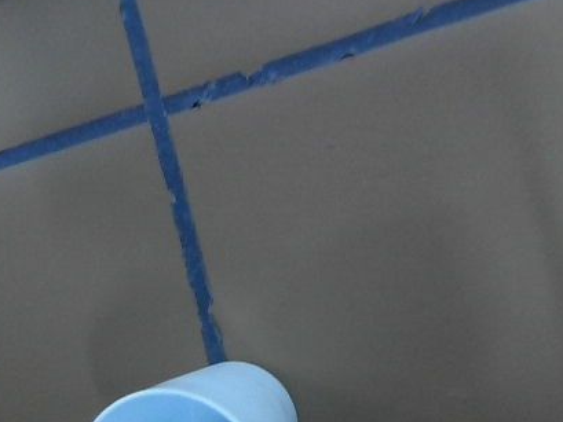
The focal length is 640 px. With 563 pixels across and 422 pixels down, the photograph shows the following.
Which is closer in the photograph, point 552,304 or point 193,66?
point 552,304

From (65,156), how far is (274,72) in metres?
0.12

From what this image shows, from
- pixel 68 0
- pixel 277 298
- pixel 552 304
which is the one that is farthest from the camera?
pixel 68 0

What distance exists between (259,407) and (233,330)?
6.5cm

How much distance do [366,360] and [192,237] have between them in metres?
0.10

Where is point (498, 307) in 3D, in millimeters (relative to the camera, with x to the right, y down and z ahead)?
(93, 41, 273)

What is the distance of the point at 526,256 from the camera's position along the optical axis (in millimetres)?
270

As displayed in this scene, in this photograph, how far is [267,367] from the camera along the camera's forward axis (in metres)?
0.30

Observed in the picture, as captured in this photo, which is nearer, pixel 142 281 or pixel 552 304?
pixel 552 304

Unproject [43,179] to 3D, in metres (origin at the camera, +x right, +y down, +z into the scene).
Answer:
(-0.123, -0.016, 0.327)

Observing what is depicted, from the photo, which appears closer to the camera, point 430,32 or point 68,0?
point 430,32

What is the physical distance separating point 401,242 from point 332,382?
0.07m

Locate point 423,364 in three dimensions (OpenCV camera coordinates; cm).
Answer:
(6.2, 6.8, 28.2)

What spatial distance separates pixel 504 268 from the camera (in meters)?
0.27

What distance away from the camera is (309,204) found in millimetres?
293

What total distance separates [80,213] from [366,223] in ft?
0.47

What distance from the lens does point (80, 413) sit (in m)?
0.32

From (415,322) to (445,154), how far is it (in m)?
0.07

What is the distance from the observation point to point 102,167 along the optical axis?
0.32m

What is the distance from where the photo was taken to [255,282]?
0.983ft

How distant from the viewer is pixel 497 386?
0.900ft

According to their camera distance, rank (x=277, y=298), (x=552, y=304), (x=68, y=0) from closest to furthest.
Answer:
(x=552, y=304) → (x=277, y=298) → (x=68, y=0)

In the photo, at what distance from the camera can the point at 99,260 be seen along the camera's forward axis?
32.0 centimetres
